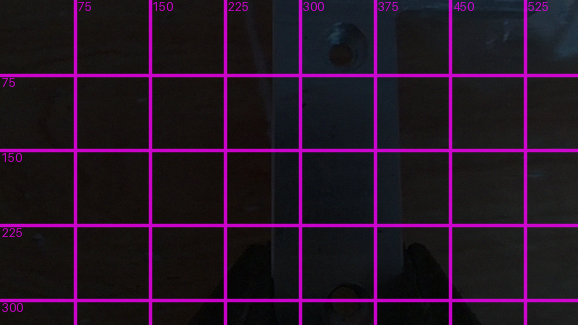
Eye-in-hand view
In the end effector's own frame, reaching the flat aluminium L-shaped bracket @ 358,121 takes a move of 3mm right, 31mm up and 1mm forward.
